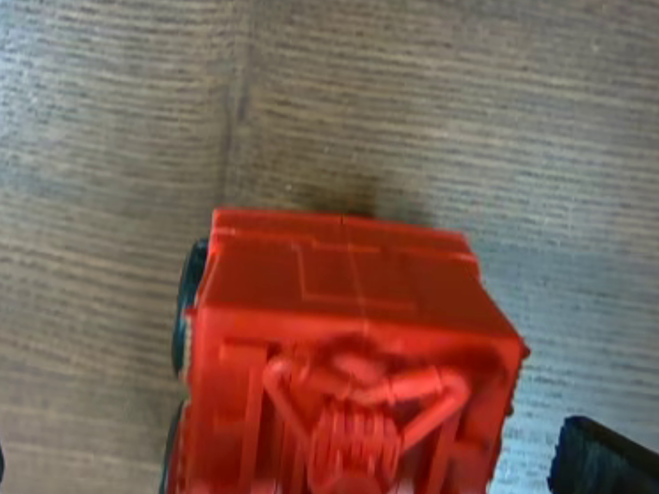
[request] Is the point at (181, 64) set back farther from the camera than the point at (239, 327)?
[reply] Yep
